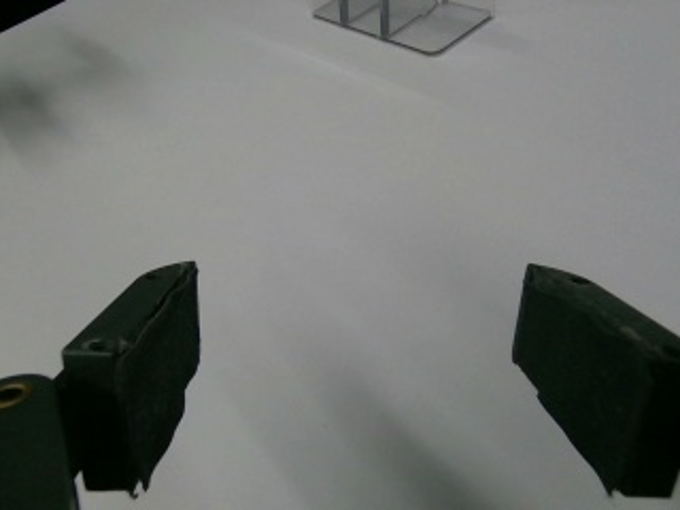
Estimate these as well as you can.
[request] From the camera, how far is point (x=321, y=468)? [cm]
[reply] around 14.8 cm
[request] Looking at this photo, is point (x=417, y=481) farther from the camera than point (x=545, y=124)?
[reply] no
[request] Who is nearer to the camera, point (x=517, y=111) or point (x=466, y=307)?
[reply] point (x=466, y=307)
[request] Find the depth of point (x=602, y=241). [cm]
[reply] around 18.0 cm
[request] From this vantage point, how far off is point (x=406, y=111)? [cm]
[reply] around 25.5 cm
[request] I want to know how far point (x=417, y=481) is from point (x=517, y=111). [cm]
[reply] around 18.3 cm
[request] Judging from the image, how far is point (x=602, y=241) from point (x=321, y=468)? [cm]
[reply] around 13.2 cm
